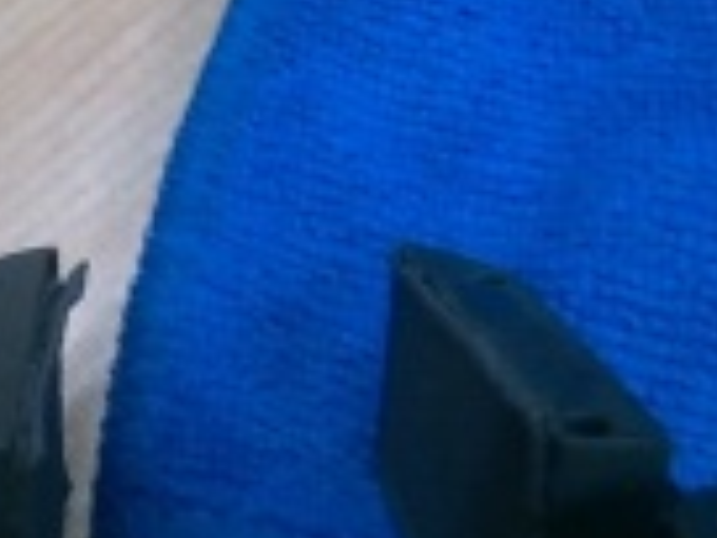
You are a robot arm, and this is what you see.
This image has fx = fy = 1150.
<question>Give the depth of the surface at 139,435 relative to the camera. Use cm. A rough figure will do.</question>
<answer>It's roughly 9 cm from the lens.</answer>
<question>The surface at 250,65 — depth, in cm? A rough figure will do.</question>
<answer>Looks like 11 cm.</answer>
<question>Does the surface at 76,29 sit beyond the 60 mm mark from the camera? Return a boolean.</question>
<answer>True</answer>
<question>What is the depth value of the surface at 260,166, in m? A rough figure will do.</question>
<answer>0.11 m or so.</answer>
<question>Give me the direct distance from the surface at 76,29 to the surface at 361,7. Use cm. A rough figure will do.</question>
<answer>I'd say 4 cm.</answer>
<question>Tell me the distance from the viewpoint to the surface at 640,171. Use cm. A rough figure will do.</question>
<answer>Looks like 11 cm.</answer>
